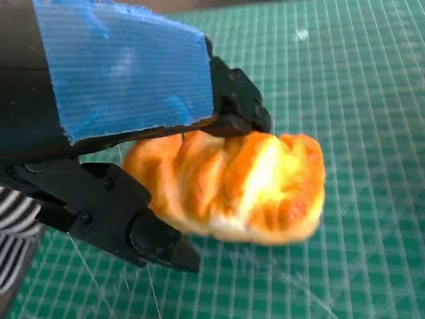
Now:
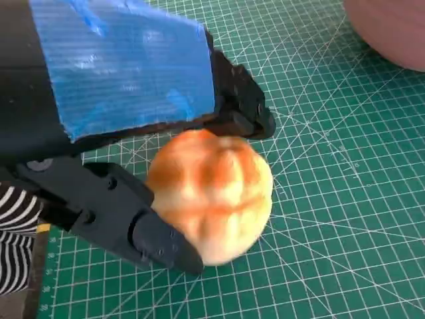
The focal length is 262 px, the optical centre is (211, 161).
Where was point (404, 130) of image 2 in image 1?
out of view
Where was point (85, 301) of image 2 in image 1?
out of view
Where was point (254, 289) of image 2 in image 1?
out of view
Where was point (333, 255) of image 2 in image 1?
out of view
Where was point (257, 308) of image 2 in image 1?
out of view
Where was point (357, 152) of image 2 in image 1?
out of view
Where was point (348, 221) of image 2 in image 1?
out of view
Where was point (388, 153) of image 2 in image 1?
out of view
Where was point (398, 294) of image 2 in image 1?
out of view
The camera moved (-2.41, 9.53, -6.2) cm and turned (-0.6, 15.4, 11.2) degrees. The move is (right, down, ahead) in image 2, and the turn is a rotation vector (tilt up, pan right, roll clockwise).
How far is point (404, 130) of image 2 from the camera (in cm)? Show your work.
In image 1: out of view, so can't triangulate
Depth by eye ≈ 19.1 cm
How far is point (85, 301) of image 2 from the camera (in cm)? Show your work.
In image 1: out of view, so can't triangulate
Depth by eye ≈ 14.8 cm
